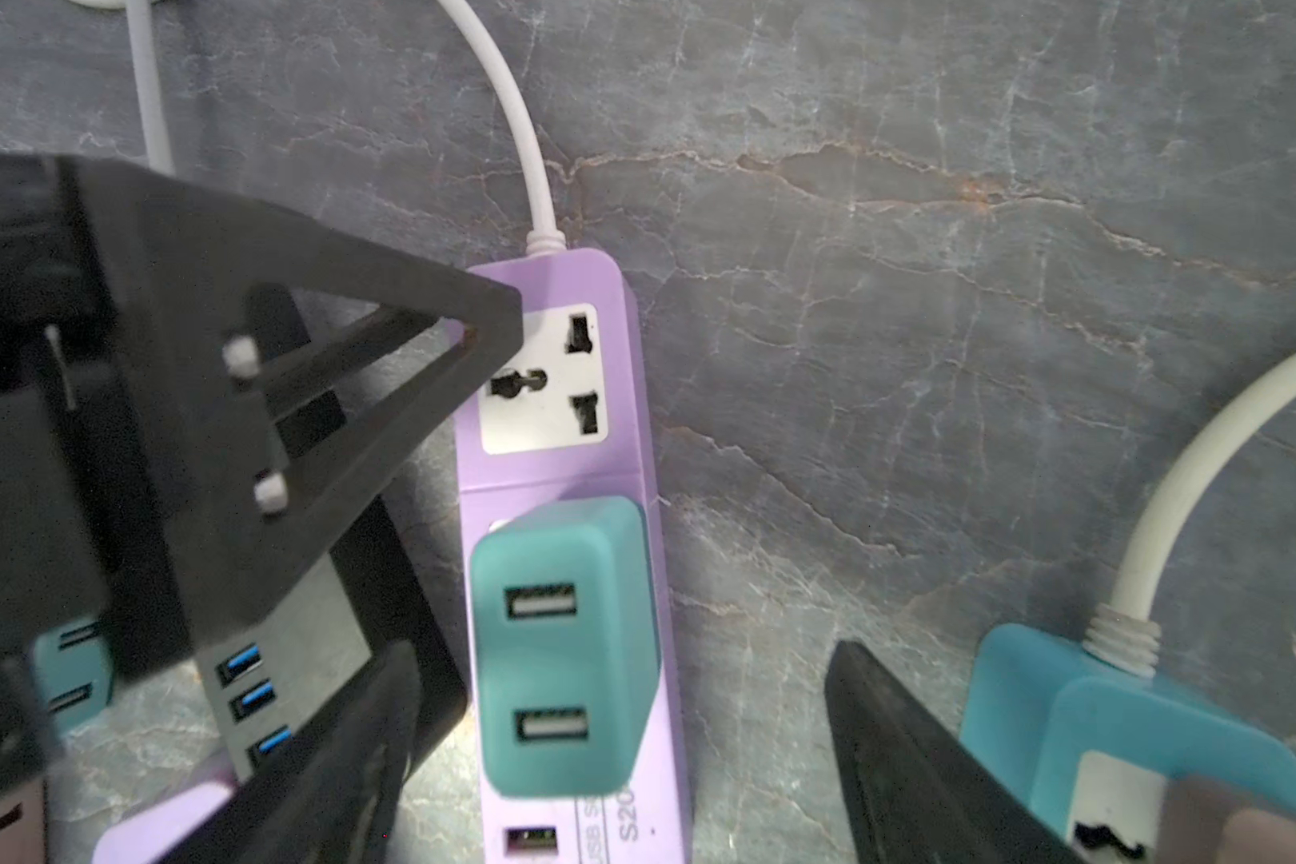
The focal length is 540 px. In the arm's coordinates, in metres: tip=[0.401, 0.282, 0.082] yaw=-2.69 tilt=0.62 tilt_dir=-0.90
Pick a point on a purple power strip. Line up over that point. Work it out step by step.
Purple power strip: at (635, 826)
Where the gripper would land: (612, 675)
Gap right in the image ~ -0.001 m
Gap up in the image ~ -0.045 m
Image right, in the arm's axes = (cos(yaw), sin(yaw)) = (cos(-2.69), sin(-2.69)) = (-0.900, -0.436)
Image up, in the arm's axes = (-sin(yaw), cos(yaw)) = (0.436, -0.900)
Move = gap right * image right + gap up * image up = -0.001 * (-0.900, -0.436) + (-0.045) * (0.436, -0.900) = (-0.019, 0.041) m
Goal = tip + move = (0.401, 0.282) + (-0.019, 0.041) = (0.382, 0.323) m
Distance to move = sqrt((-0.019)**2 + 0.041**2) = 0.045 m
Lined up before the move (within 0.02 m)? 0.045 >= 0.02, so no
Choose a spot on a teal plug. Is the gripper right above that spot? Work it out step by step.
Teal plug: at (565, 632)
Where the gripper would land: (612, 675)
Gap right in the image ~ -0.007 m
Gap up in the image ~ 0.009 m
Image right, in the arm's axes = (cos(yaw), sin(yaw)) = (cos(-2.69), sin(-2.69)) = (-0.900, -0.436)
Image up, in the arm's axes = (-sin(yaw), cos(yaw)) = (0.436, -0.900)
Move = gap right * image right + gap up * image up = -0.007 * (-0.900, -0.436) + 0.009 * (0.436, -0.900) = (0.010, -0.005) m
Goal = tip + move = (0.401, 0.282) + (0.010, -0.005) = (0.411, 0.277) m
Distance to move = sqrt(0.010**2 + (-0.005)**2) = 0.011 m
Lined up (within 0.02 m)? 0.011 < 0.02, so yes
